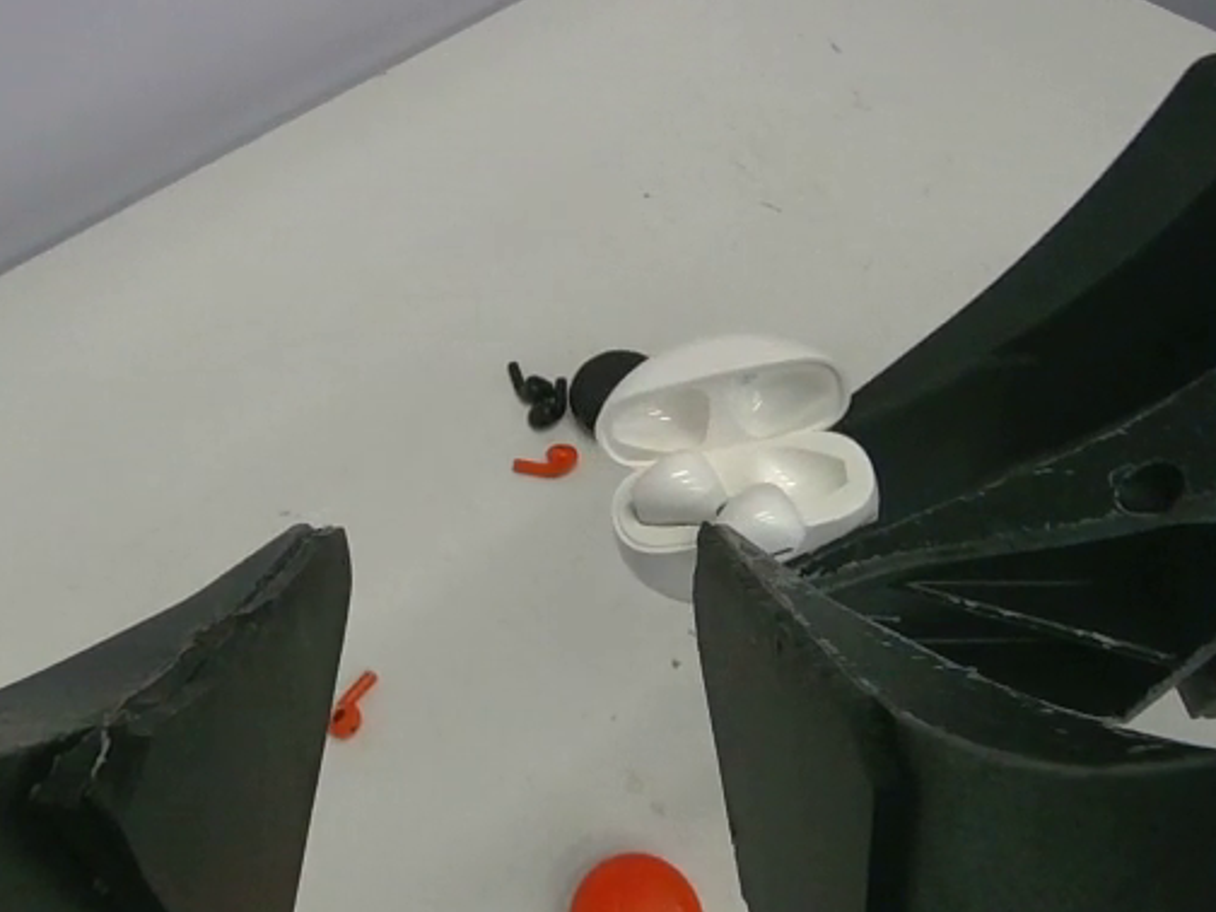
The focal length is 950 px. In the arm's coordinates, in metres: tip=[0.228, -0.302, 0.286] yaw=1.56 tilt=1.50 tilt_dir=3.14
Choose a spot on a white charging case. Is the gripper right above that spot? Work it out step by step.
White charging case: at (751, 401)
Where the gripper would land: (608, 864)
Error right in the picture ~ 0.042 m
Error up in the picture ~ 0.034 m
Picture right, in the arm's axes = (cos(yaw), sin(yaw)) = (cos(1.56), sin(1.56)) = (0.011, 1.000)
Picture up, in the arm's axes = (-sin(yaw), cos(yaw)) = (-1.000, 0.011)
Move = error right * picture right + error up * picture up = 0.042 * (0.011, 1.000) + 0.034 * (-1.000, 0.011) = (-0.034, 0.042) m
Goal = tip + move = (0.228, -0.302) + (-0.034, 0.042) = (0.194, -0.260) m
Distance to move = sqrt((-0.034)**2 + 0.042**2) = 0.054 m
Lined up (within 0.02 m)? 0.054 >= 0.02, so no
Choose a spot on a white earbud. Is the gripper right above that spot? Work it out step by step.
White earbud: at (684, 490)
Where the gripper would land: (608, 864)
Error right in the picture ~ 0.028 m
Error up in the picture ~ 0.018 m
Picture right, in the arm's axes = (cos(yaw), sin(yaw)) = (cos(1.56), sin(1.56)) = (0.011, 1.000)
Picture up, in the arm's axes = (-sin(yaw), cos(yaw)) = (-1.000, 0.011)
Move = error right * picture right + error up * picture up = 0.028 * (0.011, 1.000) + 0.018 * (-1.000, 0.011) = (-0.018, 0.028) m
Goal = tip + move = (0.228, -0.302) + (-0.018, 0.028) = (0.210, -0.274) m
Distance to move = sqrt((-0.018)**2 + 0.028**2) = 0.033 m
Lined up (within 0.02 m)? 0.033 >= 0.02, so no
